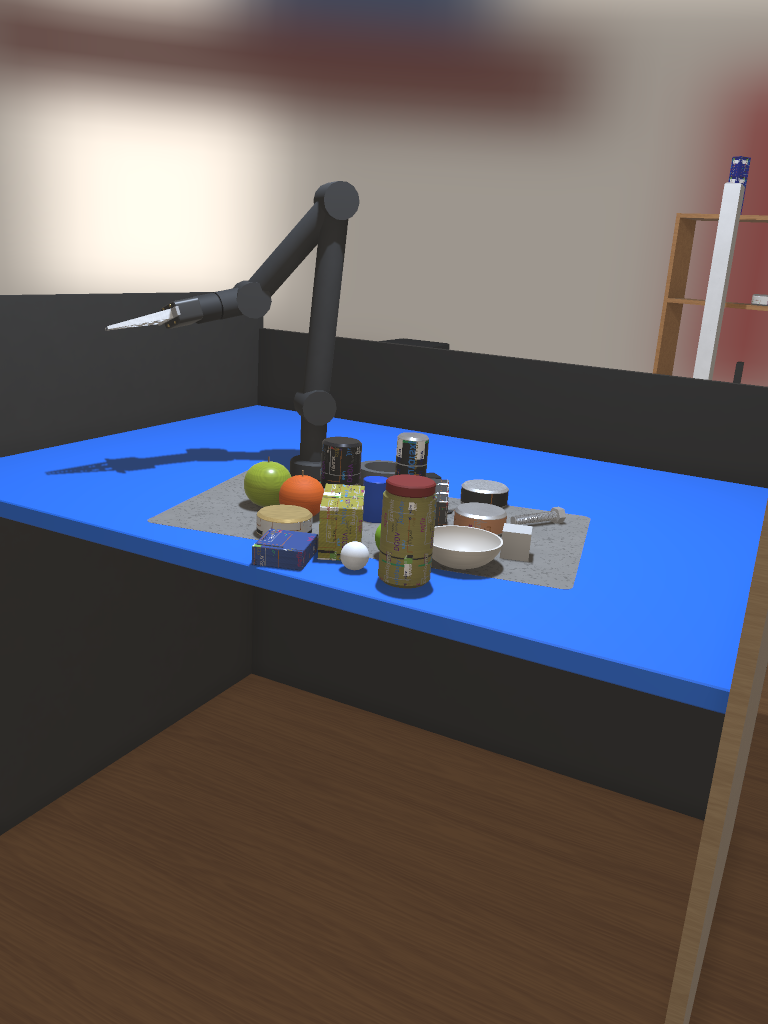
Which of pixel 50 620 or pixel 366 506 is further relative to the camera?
pixel 50 620

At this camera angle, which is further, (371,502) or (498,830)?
(498,830)

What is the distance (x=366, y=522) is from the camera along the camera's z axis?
4.680 feet

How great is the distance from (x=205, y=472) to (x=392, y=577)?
25.45 inches

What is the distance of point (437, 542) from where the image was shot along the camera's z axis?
4.250 feet

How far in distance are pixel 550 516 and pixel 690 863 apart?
0.96 metres

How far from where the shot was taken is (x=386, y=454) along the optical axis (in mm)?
1914

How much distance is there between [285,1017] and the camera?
4.813 ft

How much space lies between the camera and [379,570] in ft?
3.84

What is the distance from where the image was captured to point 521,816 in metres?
2.04

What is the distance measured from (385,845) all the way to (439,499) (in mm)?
953

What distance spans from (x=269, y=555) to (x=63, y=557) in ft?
2.81

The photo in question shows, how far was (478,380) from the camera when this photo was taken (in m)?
2.08

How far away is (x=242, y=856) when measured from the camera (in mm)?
1844

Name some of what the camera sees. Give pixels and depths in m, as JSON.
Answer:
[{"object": "bowl", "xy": [464, 542], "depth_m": 1.306}]

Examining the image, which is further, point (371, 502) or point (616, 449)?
point (616, 449)

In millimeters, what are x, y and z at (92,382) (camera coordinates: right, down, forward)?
(-618, -274, 1850)

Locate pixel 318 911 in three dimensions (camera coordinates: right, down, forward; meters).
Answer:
(-0.128, 0.781, 1.706)
